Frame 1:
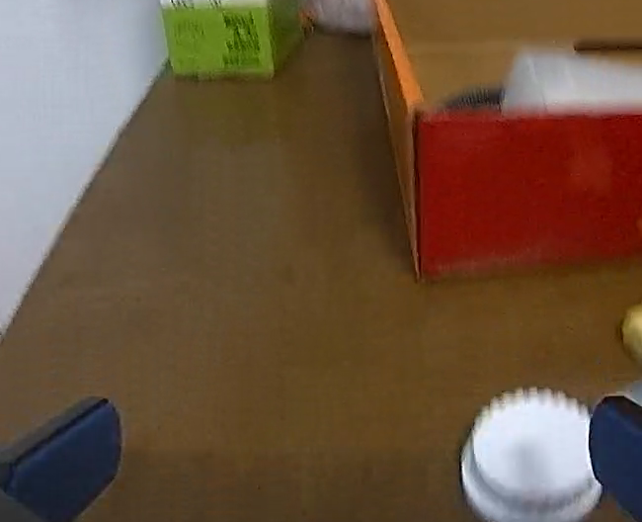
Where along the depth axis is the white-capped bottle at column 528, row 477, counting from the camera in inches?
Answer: 7.4
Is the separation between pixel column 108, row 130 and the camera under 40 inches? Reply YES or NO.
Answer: YES.
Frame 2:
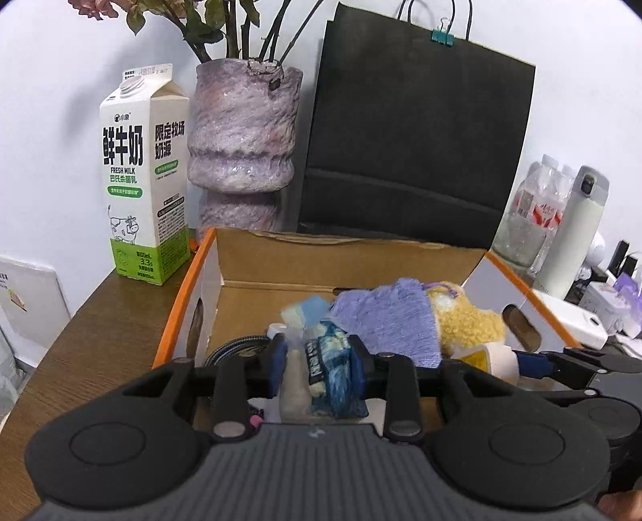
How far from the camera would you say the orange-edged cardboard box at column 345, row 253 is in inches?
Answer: 12.4
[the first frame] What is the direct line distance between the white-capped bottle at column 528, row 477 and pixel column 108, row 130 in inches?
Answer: 24.0
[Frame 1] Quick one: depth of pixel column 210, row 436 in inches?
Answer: 9.0
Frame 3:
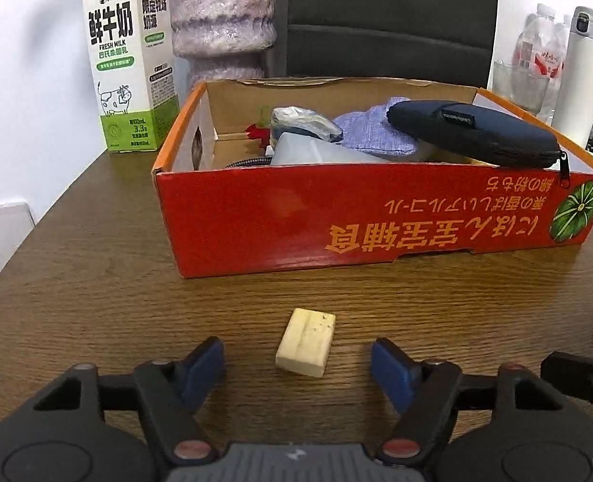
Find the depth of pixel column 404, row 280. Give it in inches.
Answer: 8.2
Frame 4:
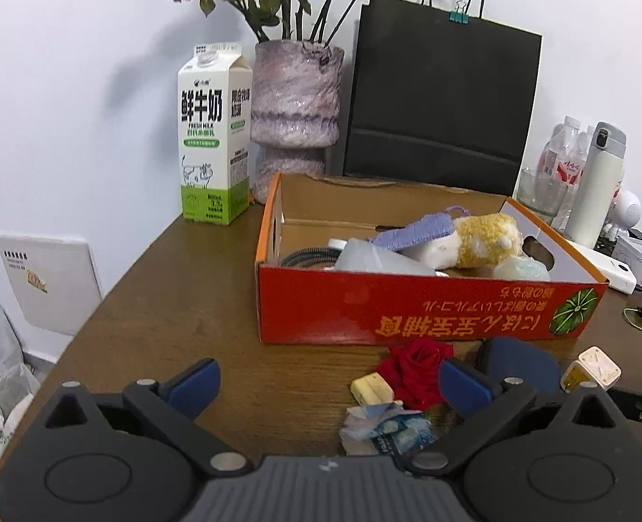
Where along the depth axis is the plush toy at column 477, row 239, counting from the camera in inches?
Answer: 12.9
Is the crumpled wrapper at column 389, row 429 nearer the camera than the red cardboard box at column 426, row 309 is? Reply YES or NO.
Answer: YES.
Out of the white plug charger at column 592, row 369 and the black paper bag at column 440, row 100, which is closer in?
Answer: white plug charger
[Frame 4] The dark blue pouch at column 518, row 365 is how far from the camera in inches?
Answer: 8.2
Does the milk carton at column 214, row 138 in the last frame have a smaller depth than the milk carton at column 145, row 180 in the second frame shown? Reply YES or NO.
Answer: NO.
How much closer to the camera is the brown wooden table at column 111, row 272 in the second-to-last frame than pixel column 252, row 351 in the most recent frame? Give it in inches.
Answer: 1.5
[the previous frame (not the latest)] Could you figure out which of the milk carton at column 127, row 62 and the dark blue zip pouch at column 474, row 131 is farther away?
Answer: milk carton
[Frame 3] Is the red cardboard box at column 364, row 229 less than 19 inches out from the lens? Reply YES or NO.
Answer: YES.
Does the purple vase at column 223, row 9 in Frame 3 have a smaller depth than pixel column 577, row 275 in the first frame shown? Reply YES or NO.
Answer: NO.
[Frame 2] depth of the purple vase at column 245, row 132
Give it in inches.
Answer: 10.9
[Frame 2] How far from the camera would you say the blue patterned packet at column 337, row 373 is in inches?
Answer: 5.0
